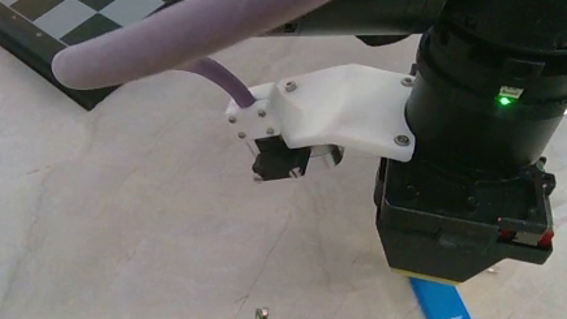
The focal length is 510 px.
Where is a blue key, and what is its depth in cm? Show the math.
Pixel: (442, 310)
Edge pixels: (423, 315), (461, 298)
Size in pixels = sqrt((461 - 423)**2 + (315 - 298)**2) = 42 px
Physical size ~ 2.2 cm
Distance = focal length * physical size / size in pixels = 510 * 2.2 / 42 = 26.7 cm
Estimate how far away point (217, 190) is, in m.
0.344
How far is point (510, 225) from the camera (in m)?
0.188
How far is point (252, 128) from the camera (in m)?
0.227
